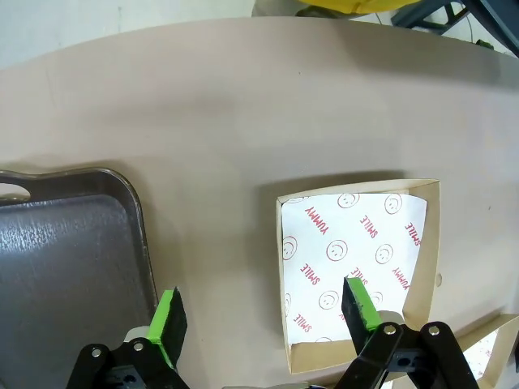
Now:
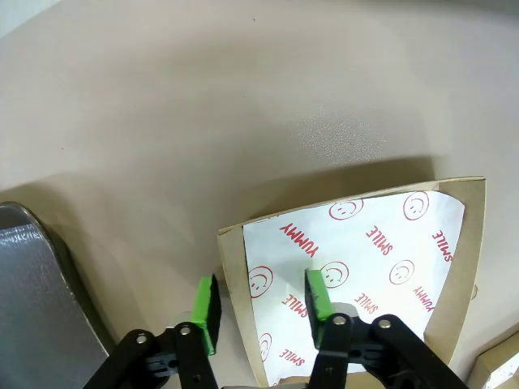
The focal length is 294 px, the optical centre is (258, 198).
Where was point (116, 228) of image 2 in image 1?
[183, 204]
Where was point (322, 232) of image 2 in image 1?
[332, 216]
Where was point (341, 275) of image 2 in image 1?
[342, 251]
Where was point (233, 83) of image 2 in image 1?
[282, 112]
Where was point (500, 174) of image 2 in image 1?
[453, 187]
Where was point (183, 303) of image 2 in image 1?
[225, 269]
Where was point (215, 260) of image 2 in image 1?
[256, 233]
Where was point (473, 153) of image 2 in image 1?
[431, 170]
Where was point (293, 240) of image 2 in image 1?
[312, 220]
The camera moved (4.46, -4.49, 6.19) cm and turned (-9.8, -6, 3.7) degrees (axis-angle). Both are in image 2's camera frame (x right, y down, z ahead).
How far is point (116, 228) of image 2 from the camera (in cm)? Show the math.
Match in image 1: (183, 204)
Lens distortion: too large to triangulate
Depth by eye ≈ 14.7 cm
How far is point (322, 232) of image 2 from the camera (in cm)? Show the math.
Match in image 1: (332, 216)
Lens distortion: small
Without the rotation = (332, 216) rotated by (9.8, 6, -3.7) degrees = (366, 159)
Shift in y = 159 - 232 = -73 px
Pixels from centre = 159 - 198 = -39 px
Depth = (focal length × move down - pixels from centre × move ahead) / shift = (294 × (-4.49) - (-39) × 6.19) / (-73) = (-1320.06 - (-241.41)) / (-73) = -1078.65 / (-73) = 14.8 cm
